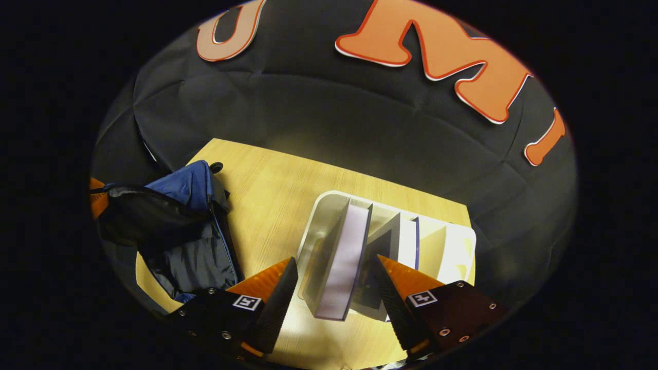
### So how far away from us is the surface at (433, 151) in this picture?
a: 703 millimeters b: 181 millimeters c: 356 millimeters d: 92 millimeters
c

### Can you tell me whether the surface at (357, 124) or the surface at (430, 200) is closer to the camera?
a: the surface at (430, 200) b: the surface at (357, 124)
b

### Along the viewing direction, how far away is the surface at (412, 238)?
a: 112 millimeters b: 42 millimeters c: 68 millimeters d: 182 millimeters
d

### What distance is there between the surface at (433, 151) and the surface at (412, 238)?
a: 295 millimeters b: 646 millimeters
a

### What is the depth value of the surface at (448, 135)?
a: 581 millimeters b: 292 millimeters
b

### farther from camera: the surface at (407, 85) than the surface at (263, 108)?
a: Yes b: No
b

